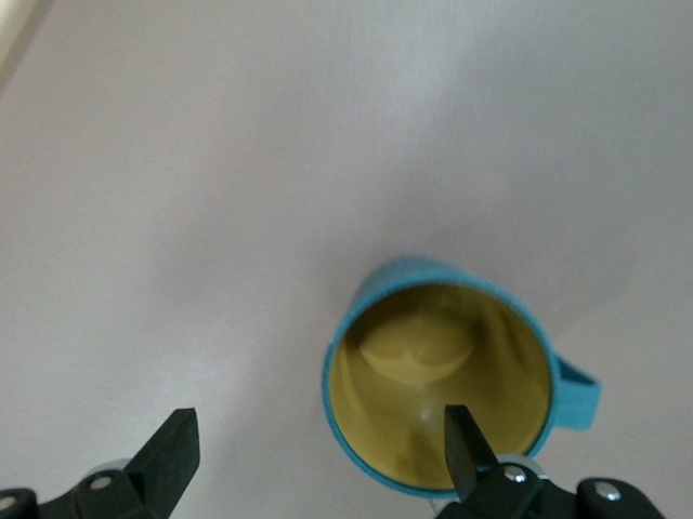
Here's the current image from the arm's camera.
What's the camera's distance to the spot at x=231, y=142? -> I'd estimate 23.8 cm.
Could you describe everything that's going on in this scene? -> A blue mug with a yellow interior sits on a plain, pale surface, seen from above. Two black gripper fingers reach in from the bottom edge, and one of them overlaps the mug. The rest of the surface is mostly empty, with soft shadows and reflections.
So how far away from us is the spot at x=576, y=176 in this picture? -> 22.8 cm, roughly.
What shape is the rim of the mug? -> The rim is round.
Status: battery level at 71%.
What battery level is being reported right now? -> The battery level is 71%.
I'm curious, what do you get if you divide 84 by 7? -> 84 divided by 7 is 12.
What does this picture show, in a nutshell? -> It shows a black gripper next to a blue mug with a yellow inside on a pale surface.
